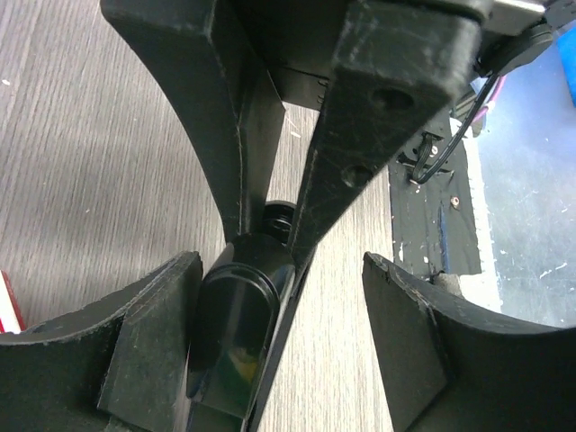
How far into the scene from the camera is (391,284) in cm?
10.9

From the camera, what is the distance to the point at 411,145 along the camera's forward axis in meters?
0.339

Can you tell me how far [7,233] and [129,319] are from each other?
162 mm

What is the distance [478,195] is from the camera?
0.371m

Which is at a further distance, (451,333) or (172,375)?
(172,375)

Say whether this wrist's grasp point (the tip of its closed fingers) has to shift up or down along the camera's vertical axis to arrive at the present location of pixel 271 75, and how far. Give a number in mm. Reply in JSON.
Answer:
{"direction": "up", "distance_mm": 64}

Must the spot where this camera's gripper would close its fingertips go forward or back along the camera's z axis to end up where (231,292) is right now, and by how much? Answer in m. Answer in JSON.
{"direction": "back", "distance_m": 0.041}

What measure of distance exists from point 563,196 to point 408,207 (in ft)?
0.879

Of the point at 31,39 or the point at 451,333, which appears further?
the point at 31,39

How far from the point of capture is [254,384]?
11.7 cm

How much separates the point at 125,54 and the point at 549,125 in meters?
0.524

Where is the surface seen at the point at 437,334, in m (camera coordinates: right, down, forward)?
(0.033, 0.026, 0.078)

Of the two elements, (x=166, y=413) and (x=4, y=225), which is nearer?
(x=166, y=413)

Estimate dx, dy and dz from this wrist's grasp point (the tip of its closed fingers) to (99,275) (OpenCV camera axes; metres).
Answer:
(-0.107, 0.015, 0.055)

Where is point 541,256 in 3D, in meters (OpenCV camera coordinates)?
(0.281, 0.043, 0.388)

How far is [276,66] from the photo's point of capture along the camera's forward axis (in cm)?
10.4

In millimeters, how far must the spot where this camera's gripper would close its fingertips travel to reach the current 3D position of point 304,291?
115

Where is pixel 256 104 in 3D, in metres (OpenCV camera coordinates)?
(-0.009, -0.033, 0.102)

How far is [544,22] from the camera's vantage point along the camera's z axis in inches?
10.21

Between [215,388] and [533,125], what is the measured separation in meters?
0.518

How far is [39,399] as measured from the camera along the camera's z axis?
0.056 metres

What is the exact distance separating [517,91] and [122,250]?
20.28 inches

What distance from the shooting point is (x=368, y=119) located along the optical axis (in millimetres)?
74

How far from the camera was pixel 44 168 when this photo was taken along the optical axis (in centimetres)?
20.7

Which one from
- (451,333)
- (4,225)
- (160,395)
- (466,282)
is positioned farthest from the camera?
(466,282)

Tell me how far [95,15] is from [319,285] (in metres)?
0.250

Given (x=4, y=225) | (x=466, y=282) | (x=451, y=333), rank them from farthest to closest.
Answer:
1. (x=466, y=282)
2. (x=4, y=225)
3. (x=451, y=333)
